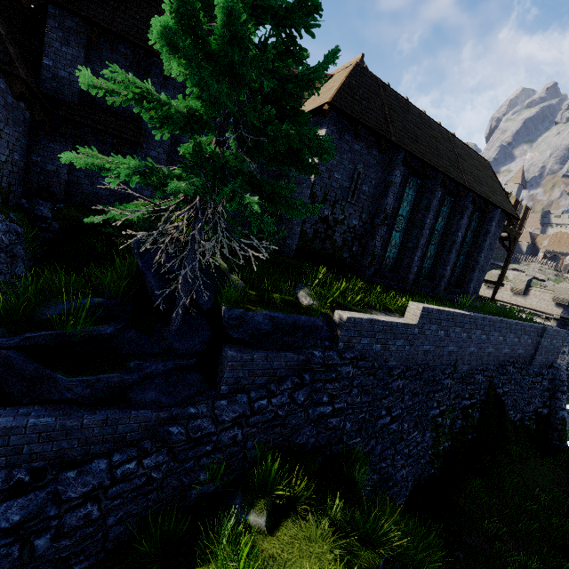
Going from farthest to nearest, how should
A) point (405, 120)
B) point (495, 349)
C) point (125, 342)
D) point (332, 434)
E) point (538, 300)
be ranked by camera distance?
1. point (538, 300)
2. point (405, 120)
3. point (495, 349)
4. point (332, 434)
5. point (125, 342)

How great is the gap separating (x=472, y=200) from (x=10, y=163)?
64.1 feet

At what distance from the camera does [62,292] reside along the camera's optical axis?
21.7 feet

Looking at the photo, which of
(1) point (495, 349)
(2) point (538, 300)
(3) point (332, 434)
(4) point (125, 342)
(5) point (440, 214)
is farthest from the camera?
(2) point (538, 300)

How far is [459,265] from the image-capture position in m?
17.3

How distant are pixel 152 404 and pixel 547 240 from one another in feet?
304

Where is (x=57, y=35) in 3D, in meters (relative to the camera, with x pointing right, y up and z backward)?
(-7.03, 7.72, -8.80)

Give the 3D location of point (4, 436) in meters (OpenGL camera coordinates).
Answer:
(-4.43, -2.40, -4.51)

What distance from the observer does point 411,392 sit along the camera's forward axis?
959 cm

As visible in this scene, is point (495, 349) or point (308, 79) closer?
point (308, 79)

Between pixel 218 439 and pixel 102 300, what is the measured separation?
383cm

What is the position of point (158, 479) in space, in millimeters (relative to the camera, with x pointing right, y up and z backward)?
(-2472, -3834, -5590)

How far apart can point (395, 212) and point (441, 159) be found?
3923 mm

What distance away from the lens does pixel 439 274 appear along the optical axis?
16234mm

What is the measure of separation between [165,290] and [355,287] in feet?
19.9

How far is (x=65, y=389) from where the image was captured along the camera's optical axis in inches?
193

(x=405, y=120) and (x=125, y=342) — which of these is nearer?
(x=125, y=342)

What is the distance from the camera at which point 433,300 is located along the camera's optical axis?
15.0 m

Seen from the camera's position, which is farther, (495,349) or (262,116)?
(495,349)

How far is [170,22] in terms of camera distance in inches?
143

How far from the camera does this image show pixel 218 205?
5.98 meters

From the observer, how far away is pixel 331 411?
7555mm

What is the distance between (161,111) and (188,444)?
6.07 m
